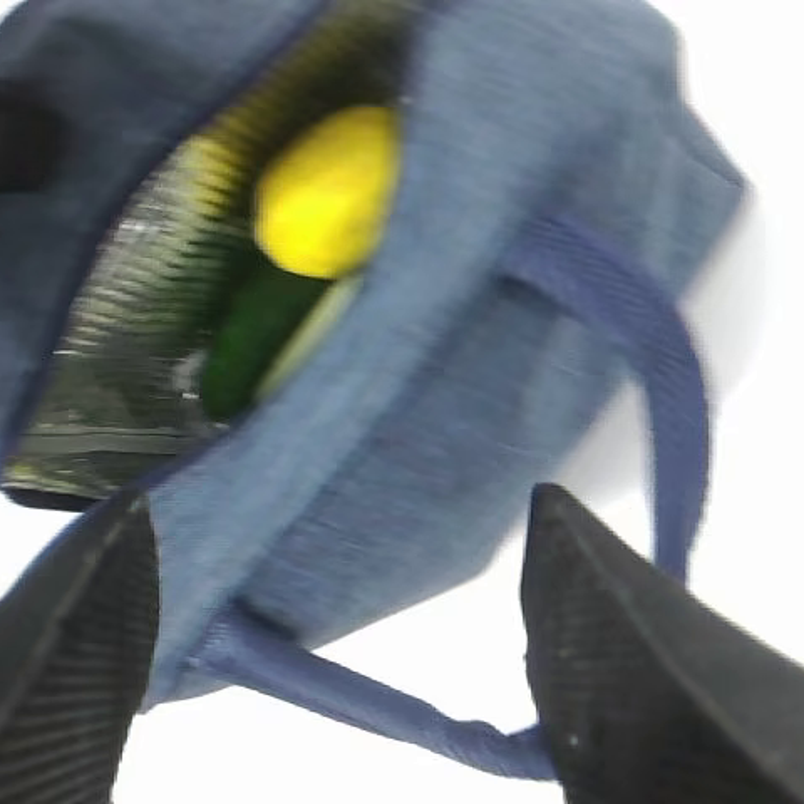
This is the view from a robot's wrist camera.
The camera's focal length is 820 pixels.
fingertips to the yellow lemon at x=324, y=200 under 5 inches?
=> No
